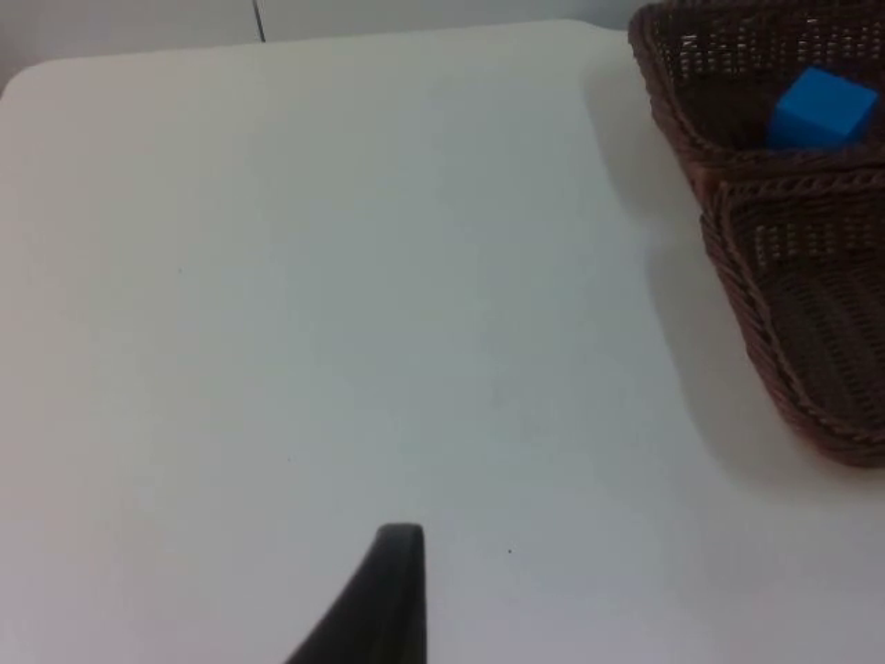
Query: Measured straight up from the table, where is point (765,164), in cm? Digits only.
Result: 6.9
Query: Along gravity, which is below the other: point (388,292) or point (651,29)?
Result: point (388,292)
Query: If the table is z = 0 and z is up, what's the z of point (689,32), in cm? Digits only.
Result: 5.4
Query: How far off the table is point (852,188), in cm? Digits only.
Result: 6.1
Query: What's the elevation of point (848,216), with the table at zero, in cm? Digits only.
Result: 4.3
